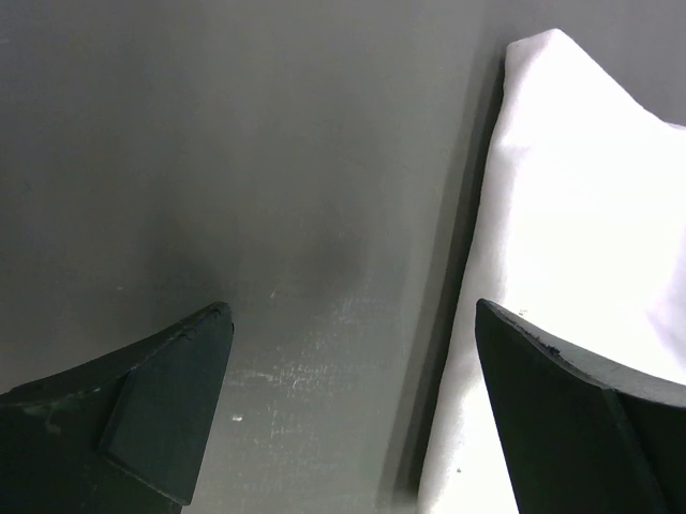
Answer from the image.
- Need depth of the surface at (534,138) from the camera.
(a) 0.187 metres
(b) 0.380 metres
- (a)
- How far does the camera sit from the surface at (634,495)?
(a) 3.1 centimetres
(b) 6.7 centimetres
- (b)
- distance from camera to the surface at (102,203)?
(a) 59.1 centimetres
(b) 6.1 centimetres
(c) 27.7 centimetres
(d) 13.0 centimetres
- (d)
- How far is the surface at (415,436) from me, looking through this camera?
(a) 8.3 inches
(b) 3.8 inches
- (a)
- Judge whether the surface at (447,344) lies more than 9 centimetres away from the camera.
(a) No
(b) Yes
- (b)
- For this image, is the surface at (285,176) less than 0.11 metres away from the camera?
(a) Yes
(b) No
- (b)
